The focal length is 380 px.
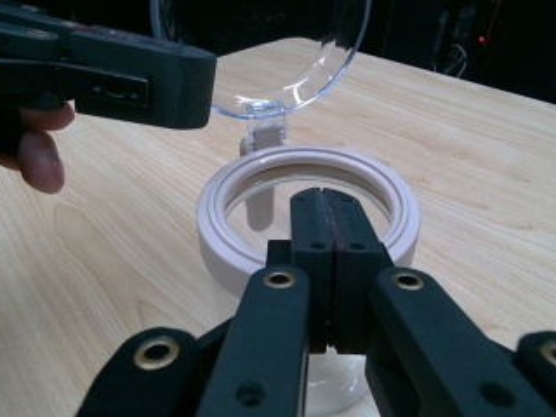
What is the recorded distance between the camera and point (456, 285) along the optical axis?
0.718 ft

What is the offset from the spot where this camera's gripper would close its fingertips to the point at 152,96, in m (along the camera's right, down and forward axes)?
(-0.051, -0.041, 0.005)

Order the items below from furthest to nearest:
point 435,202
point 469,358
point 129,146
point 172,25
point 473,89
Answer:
1. point 473,89
2. point 129,146
3. point 435,202
4. point 172,25
5. point 469,358

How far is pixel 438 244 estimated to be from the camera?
0.806 ft

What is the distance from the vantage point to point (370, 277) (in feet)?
0.249

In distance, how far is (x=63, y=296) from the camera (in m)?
0.222

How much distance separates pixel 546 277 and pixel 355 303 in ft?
0.675

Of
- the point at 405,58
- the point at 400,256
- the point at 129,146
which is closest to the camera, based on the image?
the point at 400,256

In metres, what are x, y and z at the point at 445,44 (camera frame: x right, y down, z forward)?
(0.718, -0.704, 1.587)

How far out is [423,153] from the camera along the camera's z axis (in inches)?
13.17

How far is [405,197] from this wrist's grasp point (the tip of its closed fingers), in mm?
42

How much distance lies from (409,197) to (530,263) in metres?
0.151

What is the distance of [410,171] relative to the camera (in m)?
0.314

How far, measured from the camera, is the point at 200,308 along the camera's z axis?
0.697 feet

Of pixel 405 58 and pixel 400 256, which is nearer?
pixel 400 256

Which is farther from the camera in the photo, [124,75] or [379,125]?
[379,125]

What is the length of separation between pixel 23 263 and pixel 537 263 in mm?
325

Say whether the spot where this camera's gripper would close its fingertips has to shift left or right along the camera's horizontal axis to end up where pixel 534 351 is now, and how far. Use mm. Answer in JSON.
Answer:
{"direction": "right", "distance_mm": 25}

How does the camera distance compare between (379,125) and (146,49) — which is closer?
(146,49)

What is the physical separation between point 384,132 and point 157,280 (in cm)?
25.3

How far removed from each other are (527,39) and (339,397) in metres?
1.676

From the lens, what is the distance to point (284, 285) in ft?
0.235

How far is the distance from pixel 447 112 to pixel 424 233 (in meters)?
0.207

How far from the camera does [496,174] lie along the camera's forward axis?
12.05 inches

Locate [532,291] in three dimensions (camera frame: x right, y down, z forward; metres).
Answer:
(0.148, 0.048, 0.213)

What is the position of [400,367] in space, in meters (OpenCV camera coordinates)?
(0.021, 0.027, 0.064)

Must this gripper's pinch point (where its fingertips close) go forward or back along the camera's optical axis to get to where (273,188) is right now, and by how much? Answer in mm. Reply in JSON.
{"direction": "forward", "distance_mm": 59}
